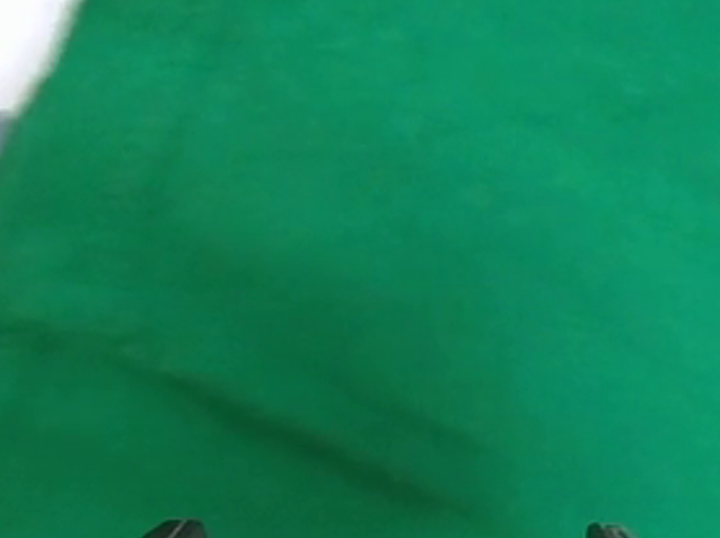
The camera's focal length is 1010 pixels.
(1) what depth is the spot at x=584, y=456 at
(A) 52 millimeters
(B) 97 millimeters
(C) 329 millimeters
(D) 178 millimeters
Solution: D
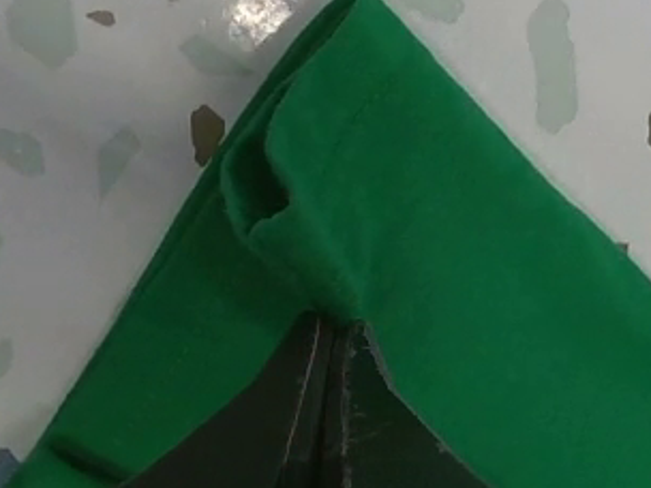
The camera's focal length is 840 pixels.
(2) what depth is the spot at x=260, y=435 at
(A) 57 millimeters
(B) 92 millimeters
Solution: B
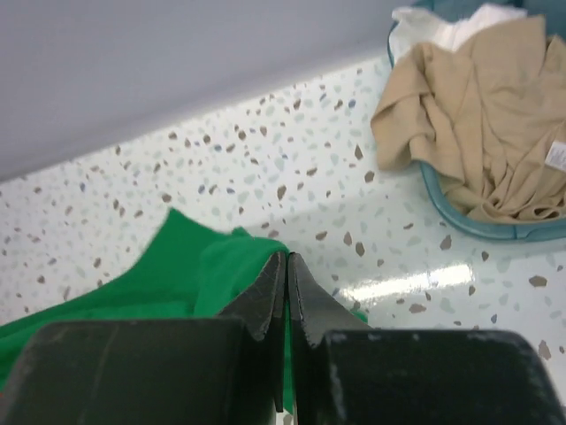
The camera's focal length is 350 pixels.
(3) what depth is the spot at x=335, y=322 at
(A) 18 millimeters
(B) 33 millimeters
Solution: B
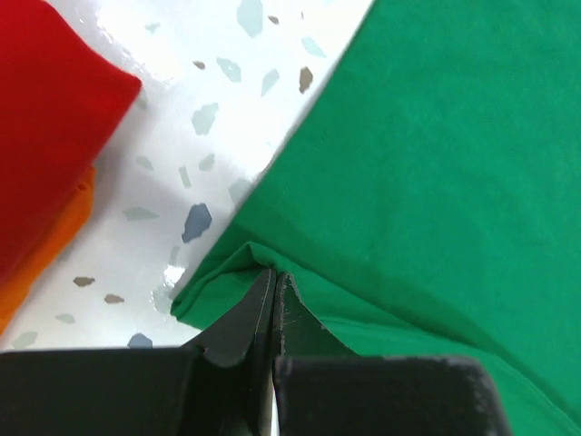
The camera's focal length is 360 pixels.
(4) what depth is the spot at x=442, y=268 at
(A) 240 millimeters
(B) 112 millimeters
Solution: A
